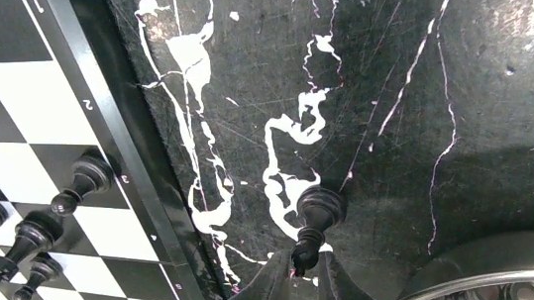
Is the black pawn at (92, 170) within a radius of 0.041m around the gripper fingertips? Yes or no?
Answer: No.
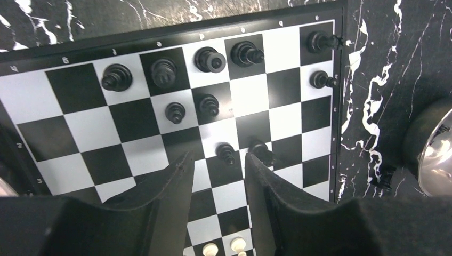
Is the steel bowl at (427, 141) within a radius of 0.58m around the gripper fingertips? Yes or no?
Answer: Yes.
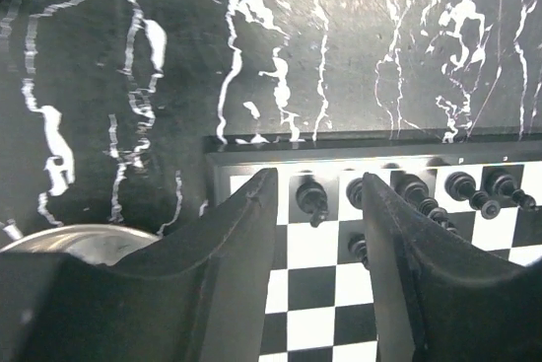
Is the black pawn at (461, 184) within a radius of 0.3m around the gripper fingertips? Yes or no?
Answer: Yes.
